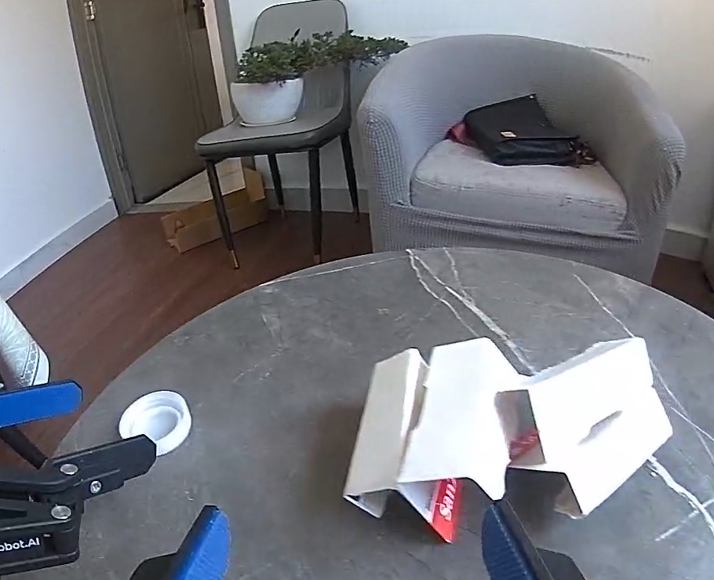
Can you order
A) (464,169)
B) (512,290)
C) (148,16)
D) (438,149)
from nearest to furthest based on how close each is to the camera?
(512,290) → (464,169) → (438,149) → (148,16)

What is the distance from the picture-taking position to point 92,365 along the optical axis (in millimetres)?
1184

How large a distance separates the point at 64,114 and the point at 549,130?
201.4 cm

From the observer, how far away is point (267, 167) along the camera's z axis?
1.845 meters

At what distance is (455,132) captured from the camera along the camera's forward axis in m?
1.314

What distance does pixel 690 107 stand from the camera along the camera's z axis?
120.3cm

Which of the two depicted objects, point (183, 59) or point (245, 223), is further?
point (183, 59)

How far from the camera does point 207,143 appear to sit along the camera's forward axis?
1345 millimetres

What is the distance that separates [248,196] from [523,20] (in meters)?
1.193

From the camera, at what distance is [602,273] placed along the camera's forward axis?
0.348 metres

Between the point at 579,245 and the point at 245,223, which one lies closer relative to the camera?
the point at 579,245

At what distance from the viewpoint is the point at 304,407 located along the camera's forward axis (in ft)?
0.817

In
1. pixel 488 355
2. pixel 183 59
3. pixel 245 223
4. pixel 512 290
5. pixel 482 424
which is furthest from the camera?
pixel 183 59

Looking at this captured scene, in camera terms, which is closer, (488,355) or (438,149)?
(488,355)

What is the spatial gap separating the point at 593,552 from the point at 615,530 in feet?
0.052

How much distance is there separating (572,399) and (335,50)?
4.568ft

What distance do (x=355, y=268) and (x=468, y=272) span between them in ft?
0.284

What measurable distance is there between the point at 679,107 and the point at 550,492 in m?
1.565

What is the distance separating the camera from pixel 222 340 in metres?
0.309

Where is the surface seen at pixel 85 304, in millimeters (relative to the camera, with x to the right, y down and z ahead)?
(-938, 16, 1490)

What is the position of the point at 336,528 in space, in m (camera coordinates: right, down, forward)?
(-0.009, 0.099, 0.184)

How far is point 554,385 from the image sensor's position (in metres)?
0.176

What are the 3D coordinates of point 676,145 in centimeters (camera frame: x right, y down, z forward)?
(63.3, -32.4, 78.8)
